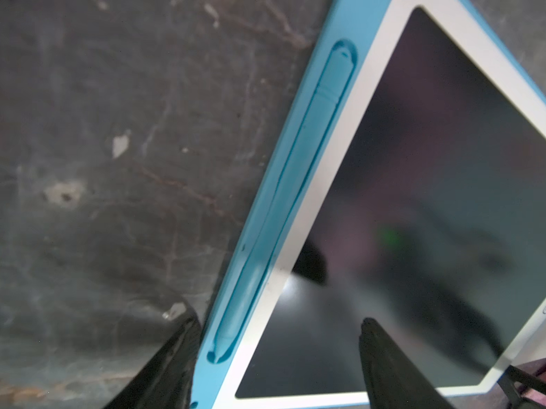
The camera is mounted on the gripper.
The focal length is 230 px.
The distance from the camera to the tablet at (449,180) is 4 inches.
Looking through the wrist camera, the vertical separation between the gripper's forward line and the tablet at (449,180) is 2 inches up.
Measured left/right from the fingertips, the tablet at (449,180) sits 3 inches right.
I can touch the slotted stylus at (292,179) with my fingertips by moving 0 inches right, 2 inches up and 1 inch forward.
